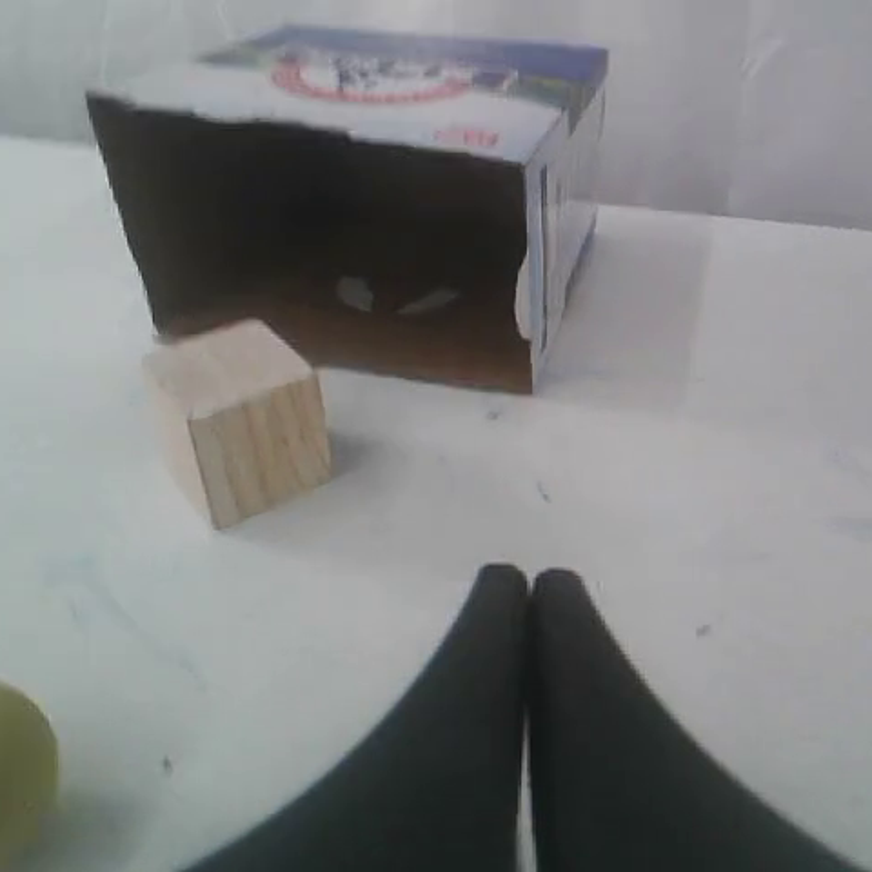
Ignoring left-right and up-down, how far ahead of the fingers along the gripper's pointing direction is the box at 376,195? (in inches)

roughly 14.6 inches

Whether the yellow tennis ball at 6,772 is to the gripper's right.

no

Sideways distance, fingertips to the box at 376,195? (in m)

left: 0.075 meters

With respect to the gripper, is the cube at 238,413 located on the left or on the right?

left

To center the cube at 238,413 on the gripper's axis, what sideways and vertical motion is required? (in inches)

left: 4.8 inches; down: 2.7 inches

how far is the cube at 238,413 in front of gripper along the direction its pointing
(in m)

roughly 0.258 meters

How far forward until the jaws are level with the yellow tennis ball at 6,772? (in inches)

roughly 4.4 inches

